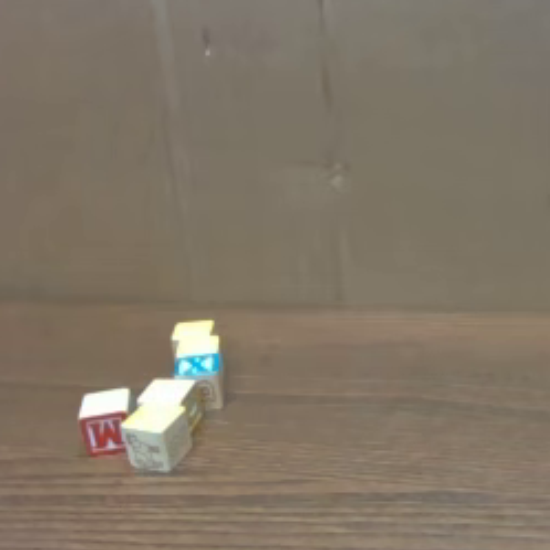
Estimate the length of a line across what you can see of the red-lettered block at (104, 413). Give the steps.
Actual size ≈ 4.0 cm
Edge pixels: (104, 392), (104, 453)
Apparent size = 453 - 392 = 61 px
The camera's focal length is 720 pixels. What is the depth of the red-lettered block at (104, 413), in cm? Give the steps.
Distance from the camera = focal length · actual size / apparent size = 720 · 4.0 / 61 = 47.2 cm
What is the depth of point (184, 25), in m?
0.587
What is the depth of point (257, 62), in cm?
58.5
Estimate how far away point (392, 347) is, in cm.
57.8
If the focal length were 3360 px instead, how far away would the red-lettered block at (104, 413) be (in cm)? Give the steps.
Distance from the camera = focal length · actual size / apparent size = 3360 · 4.0 / 61 = 220.3 cm
